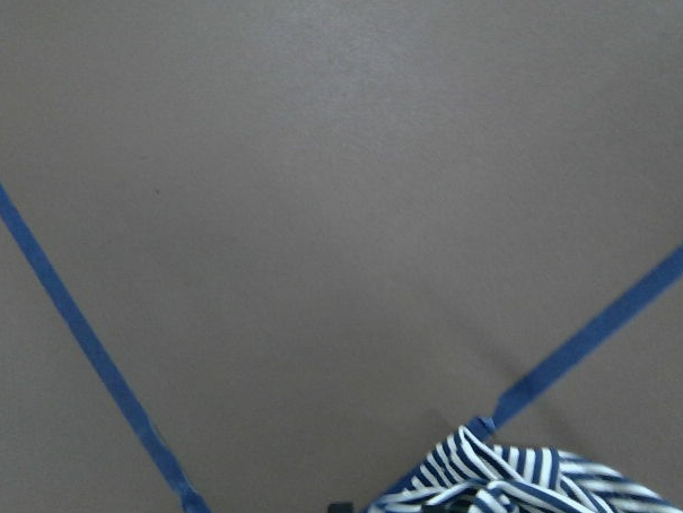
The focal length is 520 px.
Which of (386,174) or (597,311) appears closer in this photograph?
(597,311)

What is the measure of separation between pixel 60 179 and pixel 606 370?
28.9cm

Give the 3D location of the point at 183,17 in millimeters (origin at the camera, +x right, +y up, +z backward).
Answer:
(-88, 134, -291)

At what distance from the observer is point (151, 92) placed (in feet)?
0.94

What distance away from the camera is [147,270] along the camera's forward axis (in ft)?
0.88

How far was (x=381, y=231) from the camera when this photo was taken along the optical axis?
0.25 meters

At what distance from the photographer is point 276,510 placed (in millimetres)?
236

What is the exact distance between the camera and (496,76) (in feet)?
0.83

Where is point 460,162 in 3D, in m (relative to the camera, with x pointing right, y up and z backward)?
(0.056, 0.045, -0.248)

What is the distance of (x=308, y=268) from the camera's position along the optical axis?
0.25m

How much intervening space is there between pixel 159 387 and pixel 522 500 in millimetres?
171

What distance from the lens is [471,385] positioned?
9.06 inches

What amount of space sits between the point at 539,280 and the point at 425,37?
13.3 cm

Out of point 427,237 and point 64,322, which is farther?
point 64,322

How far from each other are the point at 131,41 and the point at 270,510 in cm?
25.8

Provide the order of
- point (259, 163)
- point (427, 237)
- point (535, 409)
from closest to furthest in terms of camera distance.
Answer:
point (535, 409)
point (427, 237)
point (259, 163)

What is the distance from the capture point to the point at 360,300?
24.6cm

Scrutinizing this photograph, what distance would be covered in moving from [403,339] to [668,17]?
19.6 centimetres

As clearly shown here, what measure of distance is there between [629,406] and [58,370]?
270 millimetres

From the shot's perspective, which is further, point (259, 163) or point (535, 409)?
point (259, 163)

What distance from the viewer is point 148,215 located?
0.897ft

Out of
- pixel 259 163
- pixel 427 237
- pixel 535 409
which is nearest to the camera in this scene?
pixel 535 409

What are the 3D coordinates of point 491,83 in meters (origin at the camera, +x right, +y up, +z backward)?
(0.073, 0.084, -0.252)
